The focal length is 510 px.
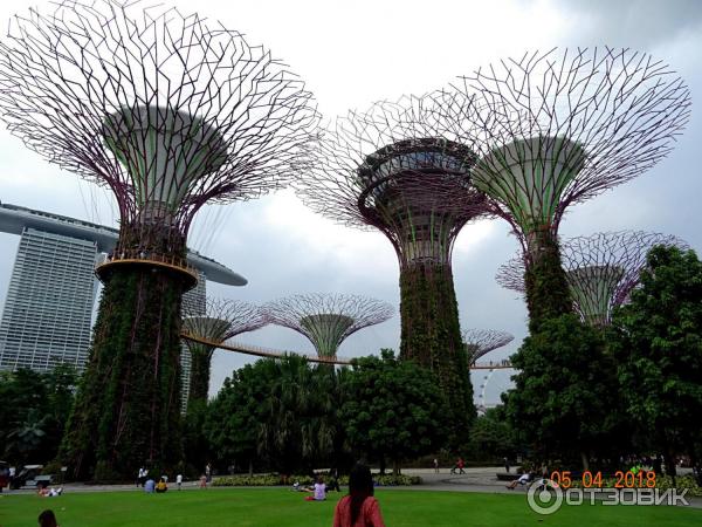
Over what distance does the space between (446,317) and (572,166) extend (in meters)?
18.2

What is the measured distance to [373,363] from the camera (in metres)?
25.8

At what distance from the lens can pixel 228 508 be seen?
43.8 feet

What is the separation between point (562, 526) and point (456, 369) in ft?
98.9

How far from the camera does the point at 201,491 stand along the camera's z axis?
20.4m

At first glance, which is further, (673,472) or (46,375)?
(46,375)

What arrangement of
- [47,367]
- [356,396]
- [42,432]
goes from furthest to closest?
[47,367]
[42,432]
[356,396]

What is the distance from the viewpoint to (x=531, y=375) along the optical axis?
1967 centimetres

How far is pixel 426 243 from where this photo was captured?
42031 millimetres

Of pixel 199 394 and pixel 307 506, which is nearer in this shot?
pixel 307 506

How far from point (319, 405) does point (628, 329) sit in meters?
14.0

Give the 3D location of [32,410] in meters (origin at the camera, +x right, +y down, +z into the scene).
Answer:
(-19.98, 9.20, 32.00)

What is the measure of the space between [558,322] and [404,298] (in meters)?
22.3

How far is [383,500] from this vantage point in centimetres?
1532

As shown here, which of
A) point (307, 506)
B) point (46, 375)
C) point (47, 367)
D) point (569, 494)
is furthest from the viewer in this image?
point (47, 367)

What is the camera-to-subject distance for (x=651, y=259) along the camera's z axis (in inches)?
682

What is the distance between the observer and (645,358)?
51.2 feet

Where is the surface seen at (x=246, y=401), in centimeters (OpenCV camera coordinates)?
(-517, 679, 2520)

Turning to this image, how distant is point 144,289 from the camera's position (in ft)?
92.3

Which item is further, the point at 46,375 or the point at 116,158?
the point at 46,375

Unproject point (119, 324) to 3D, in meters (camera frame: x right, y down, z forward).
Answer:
(-12.29, 3.27, 27.16)

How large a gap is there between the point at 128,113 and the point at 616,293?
40423 millimetres

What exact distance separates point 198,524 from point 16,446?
2646 centimetres
